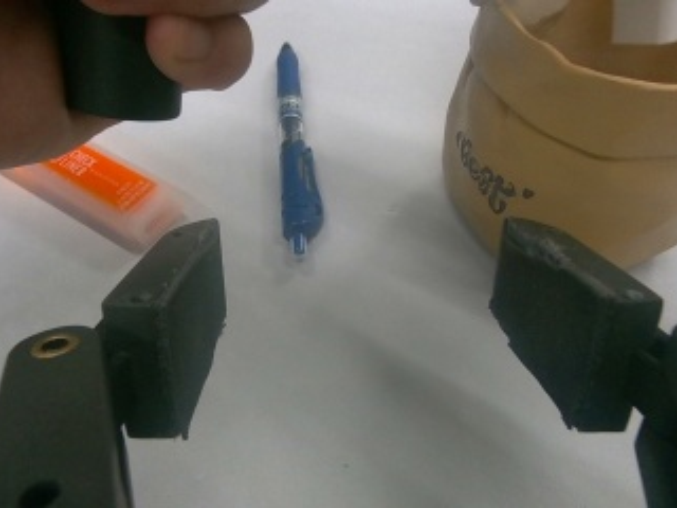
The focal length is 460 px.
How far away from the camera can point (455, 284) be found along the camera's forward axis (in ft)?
0.516

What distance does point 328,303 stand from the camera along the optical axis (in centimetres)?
15.8

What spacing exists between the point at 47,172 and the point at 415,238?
15.7 cm

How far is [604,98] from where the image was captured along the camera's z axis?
96 mm

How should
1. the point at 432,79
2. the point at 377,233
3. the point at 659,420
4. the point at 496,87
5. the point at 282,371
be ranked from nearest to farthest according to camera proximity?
1. the point at 659,420
2. the point at 496,87
3. the point at 282,371
4. the point at 377,233
5. the point at 432,79

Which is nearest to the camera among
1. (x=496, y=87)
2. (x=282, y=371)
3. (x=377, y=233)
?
(x=496, y=87)

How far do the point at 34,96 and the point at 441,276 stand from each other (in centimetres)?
12.6

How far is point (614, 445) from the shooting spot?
123mm

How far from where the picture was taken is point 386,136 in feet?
0.681

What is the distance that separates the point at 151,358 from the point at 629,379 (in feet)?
0.245

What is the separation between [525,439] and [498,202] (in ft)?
0.220

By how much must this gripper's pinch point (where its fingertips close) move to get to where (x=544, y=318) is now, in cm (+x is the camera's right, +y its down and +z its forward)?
(3.1, 0.5, -2.8)

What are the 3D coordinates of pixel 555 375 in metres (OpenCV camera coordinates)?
(0.038, 0.022, 0.082)

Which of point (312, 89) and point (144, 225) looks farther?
point (312, 89)

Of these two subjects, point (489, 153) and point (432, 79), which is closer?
point (489, 153)

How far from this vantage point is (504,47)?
4.49 inches

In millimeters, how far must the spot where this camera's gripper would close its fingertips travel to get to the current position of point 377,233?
64

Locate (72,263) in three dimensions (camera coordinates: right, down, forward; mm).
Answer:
(-106, 4, 180)

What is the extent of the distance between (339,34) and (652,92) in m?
0.209

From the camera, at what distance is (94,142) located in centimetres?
22.7

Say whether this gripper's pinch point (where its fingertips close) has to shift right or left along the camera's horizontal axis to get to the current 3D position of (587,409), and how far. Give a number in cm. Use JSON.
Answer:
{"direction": "right", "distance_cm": 3.5}

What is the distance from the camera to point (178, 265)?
7.9 cm

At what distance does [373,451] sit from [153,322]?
0.273 feet

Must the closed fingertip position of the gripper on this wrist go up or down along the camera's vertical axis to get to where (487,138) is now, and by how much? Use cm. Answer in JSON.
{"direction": "up", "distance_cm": 3.9}

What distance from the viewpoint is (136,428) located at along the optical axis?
72mm

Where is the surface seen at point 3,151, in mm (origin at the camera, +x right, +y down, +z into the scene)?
(-75, -23, 100)
